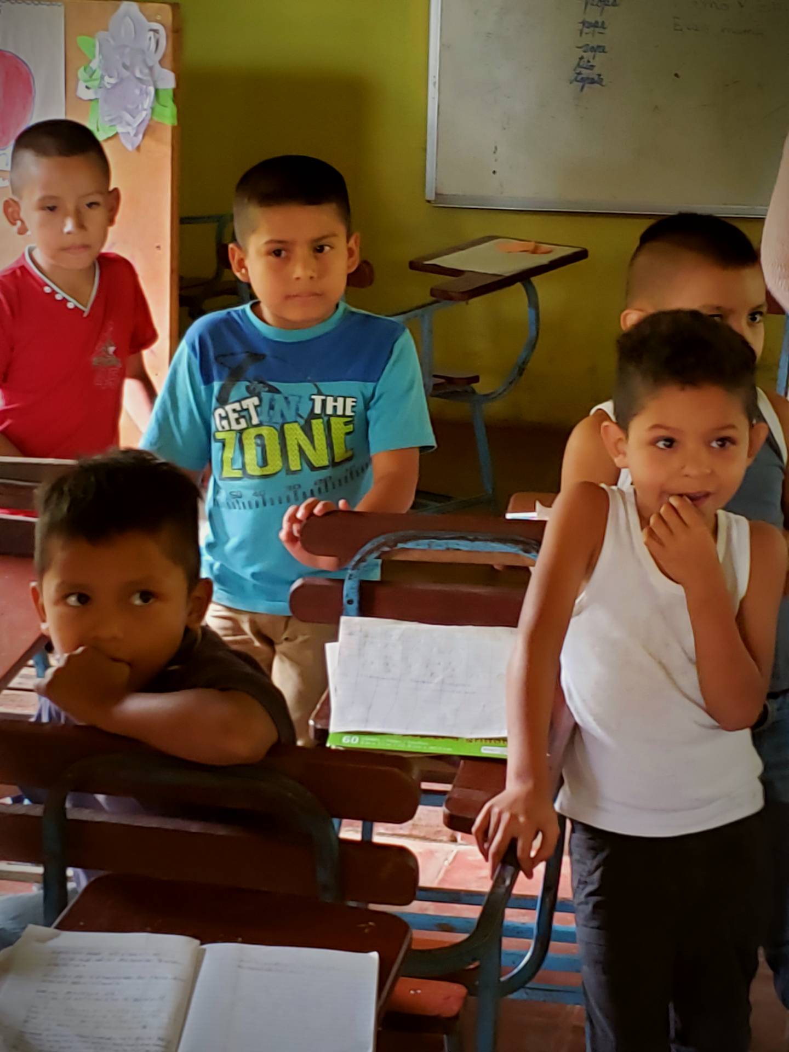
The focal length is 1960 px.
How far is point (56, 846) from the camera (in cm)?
194.8
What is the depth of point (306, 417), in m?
2.872
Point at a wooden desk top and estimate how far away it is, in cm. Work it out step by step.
Location: (239, 920)
Endpoints: (78, 898), (409, 943)
Span in pixels = sqrt((409 - 78)^2 + (943 - 898)^2) = 334 px
Real span: about 31.5 cm
Distance from the camera = focal length * real span / span in pixels = 1960 * 31.5 / 334 = 184.9 cm
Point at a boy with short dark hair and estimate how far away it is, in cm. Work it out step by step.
Location: (290, 412)
Endpoints: (299, 741), (303, 160)
Span in pixels = sqrt((303 - 299)^2 + (741 - 160)^2) = 581 px
Real span: about 85.6 cm
Distance from the camera = focal length * real span / span in pixels = 1960 * 85.6 / 581 = 288.8 cm
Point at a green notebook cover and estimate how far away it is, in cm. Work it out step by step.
Location: (421, 744)
Endpoints: (329, 739), (505, 748)
Span in pixels = sqrt((505 - 329)^2 + (748 - 739)^2) = 176 px
Real span: about 20.9 cm
Distance from the camera = focal length * real span / span in pixels = 1960 * 20.9 / 176 = 232.8 cm
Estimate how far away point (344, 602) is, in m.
2.529
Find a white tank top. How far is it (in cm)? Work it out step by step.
Location: (648, 695)
Endpoints: (629, 489), (657, 833)
Span in pixels = sqrt((657 - 629)^2 + (833 - 489)^2) = 345 px
Real span: about 38.1 cm
Distance from the camera = focal length * real span / span in pixels = 1960 * 38.1 / 345 = 216.5 cm
